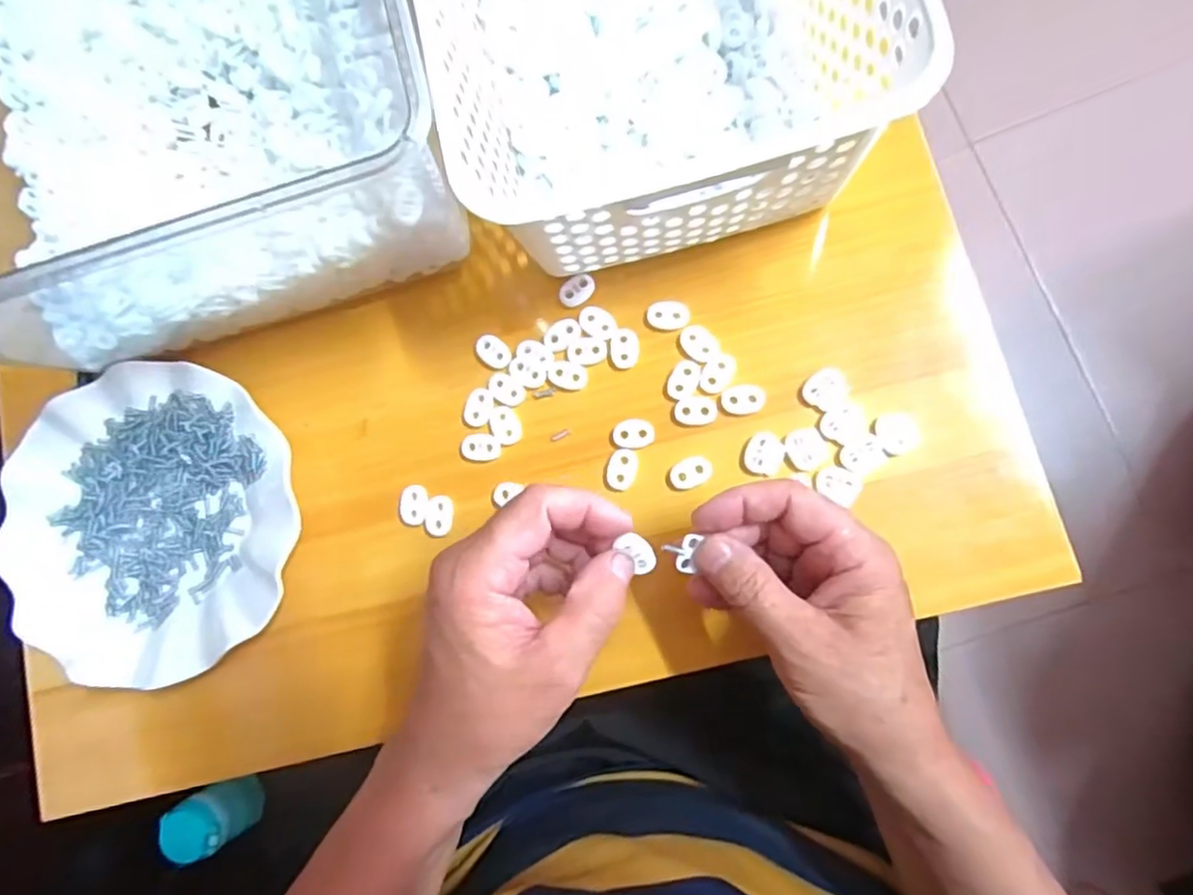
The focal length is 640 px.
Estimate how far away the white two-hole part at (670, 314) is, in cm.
36.4
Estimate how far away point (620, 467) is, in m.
0.355
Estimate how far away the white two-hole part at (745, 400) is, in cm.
35.2
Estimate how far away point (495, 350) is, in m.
0.372
